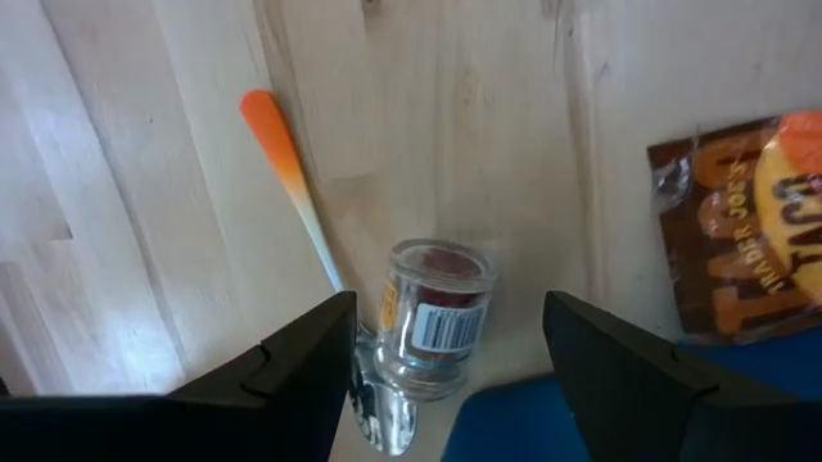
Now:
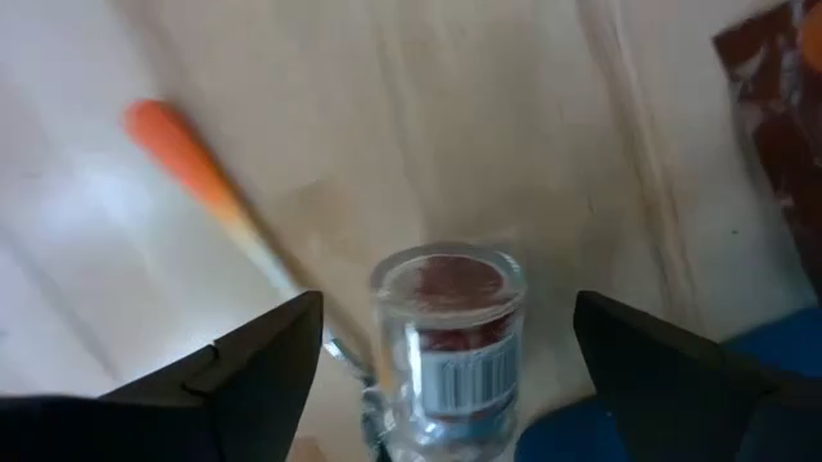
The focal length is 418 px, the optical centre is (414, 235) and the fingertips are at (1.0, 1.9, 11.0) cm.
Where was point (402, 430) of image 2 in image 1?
[387, 362]
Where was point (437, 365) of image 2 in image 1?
[427, 312]
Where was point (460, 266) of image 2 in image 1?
[453, 257]
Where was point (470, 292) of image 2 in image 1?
[457, 272]
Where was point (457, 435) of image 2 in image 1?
[426, 368]
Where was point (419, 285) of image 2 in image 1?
[422, 262]
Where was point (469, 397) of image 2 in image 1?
[443, 341]
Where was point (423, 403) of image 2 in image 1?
[408, 341]
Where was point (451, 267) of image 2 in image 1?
[447, 256]
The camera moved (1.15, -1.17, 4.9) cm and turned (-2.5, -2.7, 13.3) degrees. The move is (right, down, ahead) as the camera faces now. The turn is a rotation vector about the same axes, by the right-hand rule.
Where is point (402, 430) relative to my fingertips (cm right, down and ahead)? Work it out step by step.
In image 1: (387, 362)
Lens distortion: small
Without the rotation = (387, 362) rotated by (2.5, 2.7, -13.3) degrees = (434, 343)
Shift in y = 343 - 430 = -87 px
Pixels from centre = 343 - 235 = 108 px
Depth = (focal length · move down - pixels from centre · move ahead) / shift = (418 · (-1.17) - 108 · 4.9) / (-87) = (-489.06 - 529.2) / (-87) = -1018.26 / (-87) = 11.7 cm
Right of the camera = (x - centre x) · depth / focal length = (402 - 414) · 11.7 / 418 = -0.3 cm
Down from the camera = (y - centre y) · depth / focal length = (430 - 235) · 11.7 / 418 = 5.5 cm
From the fingertips = (right, down, depth) - fingertips = (-0.3, 5.5, 11.7) - (1.0, 1.9, 11.0) = (-1.3, 3.6, 0.7) cm
Between the fingers? no
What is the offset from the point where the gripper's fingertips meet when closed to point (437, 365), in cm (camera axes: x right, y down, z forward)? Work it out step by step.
In image 1: (427, 312)
Lens distortion: small
Without the rotation = (427, 312) rotated by (2.5, 2.7, -13.3) degrees = (462, 286)
Shift in y = 286 - 365 = -79 px
Pixels from centre = 286 - 235 = 51 px
Depth = (focal length · move down - pixels from centre · move ahead) / shift = (418 · (-1.17) - 51 · 4.9) / (-79) = (-489.06 - 249.9) / (-79) = -738.96 / (-79) = 9.4 cm
Right of the camera = (x - centre x) · depth / focal length = (437 - 414) · 9.4 / 418 = 0.5 cm
Down from the camera = (y - centre y) · depth / focal length = (365 - 235) · 9.4 / 418 = 2.9 cm
From the fingertips = (right, down, depth) - fingertips = (0.5, 2.9, 9.4) - (1.0, 1.9, 11.0) = (-0.5, 1.0, -1.6) cm
Between the fingers? yes
